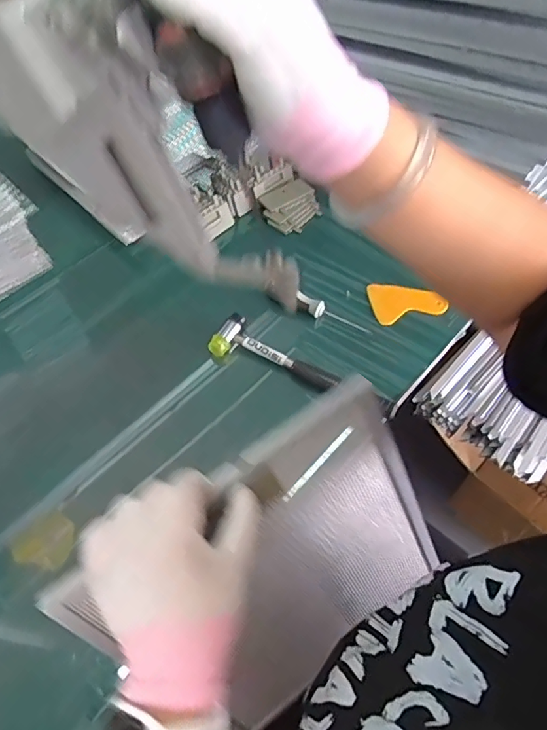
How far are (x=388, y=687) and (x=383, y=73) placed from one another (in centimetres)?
62.8

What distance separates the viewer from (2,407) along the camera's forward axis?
990 millimetres

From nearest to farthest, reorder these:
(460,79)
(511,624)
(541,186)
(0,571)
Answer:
(511,624), (460,79), (541,186), (0,571)

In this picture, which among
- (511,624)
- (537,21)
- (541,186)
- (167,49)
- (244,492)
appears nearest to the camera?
(167,49)

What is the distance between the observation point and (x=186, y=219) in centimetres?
31.7

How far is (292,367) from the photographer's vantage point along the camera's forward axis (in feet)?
2.035

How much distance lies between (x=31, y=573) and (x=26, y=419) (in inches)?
12.41

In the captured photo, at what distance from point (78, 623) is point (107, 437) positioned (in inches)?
30.15

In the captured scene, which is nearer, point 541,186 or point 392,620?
point 392,620

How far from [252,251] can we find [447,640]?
616mm

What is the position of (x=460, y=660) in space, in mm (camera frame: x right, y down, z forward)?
(103, 163, 290)

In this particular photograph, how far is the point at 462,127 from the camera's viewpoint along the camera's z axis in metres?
0.596

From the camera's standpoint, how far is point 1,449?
1006 millimetres

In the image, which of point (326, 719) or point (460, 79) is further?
point (460, 79)

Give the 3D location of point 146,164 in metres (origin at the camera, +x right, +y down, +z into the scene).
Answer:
(-0.077, -0.122, 0.289)

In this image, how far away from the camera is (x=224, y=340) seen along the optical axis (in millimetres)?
631

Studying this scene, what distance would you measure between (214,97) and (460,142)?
1.549 feet

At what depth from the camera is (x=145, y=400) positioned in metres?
1.082

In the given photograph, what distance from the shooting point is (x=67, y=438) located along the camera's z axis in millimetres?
1058

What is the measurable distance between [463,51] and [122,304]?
0.675 metres

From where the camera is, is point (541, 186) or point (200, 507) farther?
point (541, 186)

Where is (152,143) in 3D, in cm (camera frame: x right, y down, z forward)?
(-7.2, -13.1, 28.0)

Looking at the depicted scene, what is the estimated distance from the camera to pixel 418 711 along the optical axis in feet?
0.930
